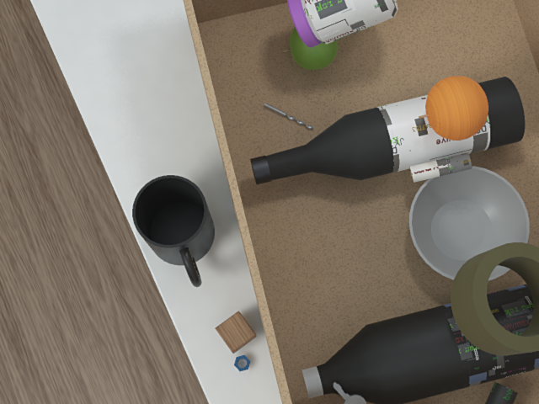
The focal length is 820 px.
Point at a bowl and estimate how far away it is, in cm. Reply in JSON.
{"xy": [466, 219], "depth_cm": 94.2}
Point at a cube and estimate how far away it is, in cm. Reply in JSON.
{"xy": [236, 332], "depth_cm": 88.9}
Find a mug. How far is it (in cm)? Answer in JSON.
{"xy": [174, 222], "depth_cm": 94.7}
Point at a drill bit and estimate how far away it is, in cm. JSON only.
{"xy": [285, 115], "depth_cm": 97.4}
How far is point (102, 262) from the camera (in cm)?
176.8
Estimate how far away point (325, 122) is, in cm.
97.5
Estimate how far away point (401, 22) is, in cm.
100.5
